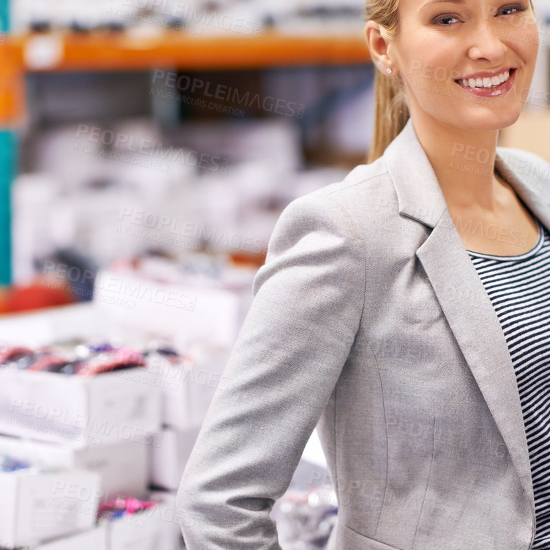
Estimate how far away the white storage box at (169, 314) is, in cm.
197.1
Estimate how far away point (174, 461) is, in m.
1.71
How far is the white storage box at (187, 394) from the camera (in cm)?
168.4
